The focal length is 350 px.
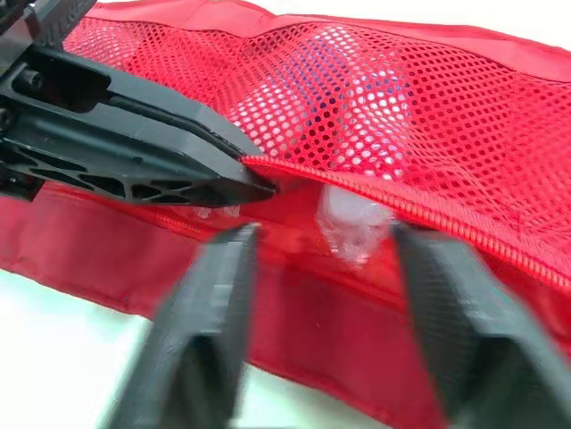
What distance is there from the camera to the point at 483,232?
77 millimetres

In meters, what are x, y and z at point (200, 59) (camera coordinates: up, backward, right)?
(0.071, -0.163, -0.040)

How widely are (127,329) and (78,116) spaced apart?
78mm

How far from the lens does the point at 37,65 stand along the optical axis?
0.312 feet

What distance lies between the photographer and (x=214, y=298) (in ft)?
0.20

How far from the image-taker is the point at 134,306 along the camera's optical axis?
5.13 inches

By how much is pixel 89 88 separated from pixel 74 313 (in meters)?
0.09

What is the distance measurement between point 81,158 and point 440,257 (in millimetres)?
89

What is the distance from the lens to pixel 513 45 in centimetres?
16.1

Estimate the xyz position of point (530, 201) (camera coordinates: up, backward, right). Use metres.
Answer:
(0.003, -0.113, 0.080)

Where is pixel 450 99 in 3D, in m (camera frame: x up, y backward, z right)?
(0.043, -0.136, 0.064)

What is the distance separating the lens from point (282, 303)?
0.397ft

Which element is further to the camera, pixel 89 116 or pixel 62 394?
pixel 62 394

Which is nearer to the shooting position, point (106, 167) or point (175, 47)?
point (106, 167)

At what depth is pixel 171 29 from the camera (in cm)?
17.5

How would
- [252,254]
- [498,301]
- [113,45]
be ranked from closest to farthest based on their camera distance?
[498,301] < [252,254] < [113,45]

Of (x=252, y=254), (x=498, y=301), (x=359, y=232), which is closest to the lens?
(x=498, y=301)

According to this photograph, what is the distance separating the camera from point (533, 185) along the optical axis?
117 millimetres

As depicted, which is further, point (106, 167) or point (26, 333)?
point (26, 333)

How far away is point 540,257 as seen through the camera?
7.9cm

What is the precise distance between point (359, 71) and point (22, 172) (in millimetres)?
117

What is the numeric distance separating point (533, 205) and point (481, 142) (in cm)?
2.9

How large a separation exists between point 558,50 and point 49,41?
0.20 m
